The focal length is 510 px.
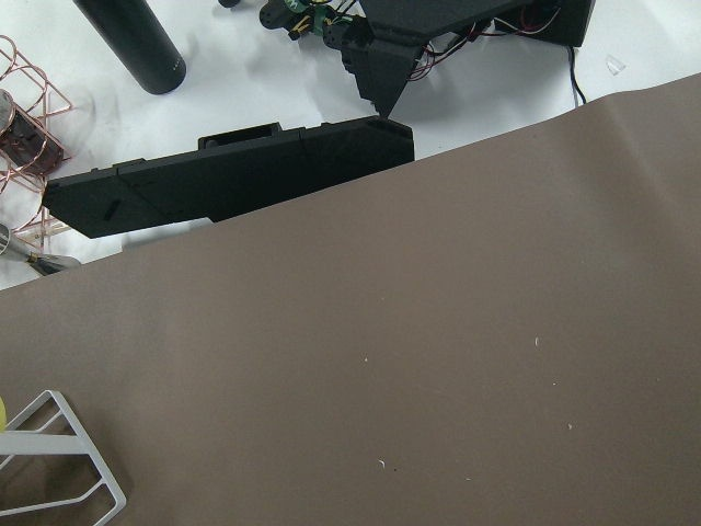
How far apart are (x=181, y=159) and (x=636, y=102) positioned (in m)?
0.441

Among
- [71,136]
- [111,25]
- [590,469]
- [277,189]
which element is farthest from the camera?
[71,136]

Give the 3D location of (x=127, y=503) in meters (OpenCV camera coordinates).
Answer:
(-0.193, 0.205, 0.438)

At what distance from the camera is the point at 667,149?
1.541 ft

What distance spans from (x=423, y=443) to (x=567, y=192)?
0.862ft

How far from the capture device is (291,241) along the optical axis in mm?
496

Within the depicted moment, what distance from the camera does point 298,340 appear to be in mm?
464

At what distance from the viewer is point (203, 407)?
457mm

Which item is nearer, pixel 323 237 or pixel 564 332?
pixel 564 332

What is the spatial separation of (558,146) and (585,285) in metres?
0.139

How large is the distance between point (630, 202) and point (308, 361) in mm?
325

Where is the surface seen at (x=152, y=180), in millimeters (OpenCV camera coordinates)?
(-198, -86, 509)

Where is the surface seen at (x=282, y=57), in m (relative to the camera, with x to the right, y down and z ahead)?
(-0.095, -0.287, 0.701)

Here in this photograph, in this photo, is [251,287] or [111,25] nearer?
[251,287]

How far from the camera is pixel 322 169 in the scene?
528 millimetres

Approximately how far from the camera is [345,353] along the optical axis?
0.454 metres

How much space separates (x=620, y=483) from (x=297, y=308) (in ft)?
0.983

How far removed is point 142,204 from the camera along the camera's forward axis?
0.549 metres

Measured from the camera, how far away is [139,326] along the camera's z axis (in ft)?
1.610

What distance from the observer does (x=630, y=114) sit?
485 mm

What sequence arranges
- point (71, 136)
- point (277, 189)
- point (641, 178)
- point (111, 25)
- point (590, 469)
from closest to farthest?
point (590, 469), point (641, 178), point (277, 189), point (111, 25), point (71, 136)

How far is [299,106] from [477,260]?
0.342 metres

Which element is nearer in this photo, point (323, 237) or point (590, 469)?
point (590, 469)
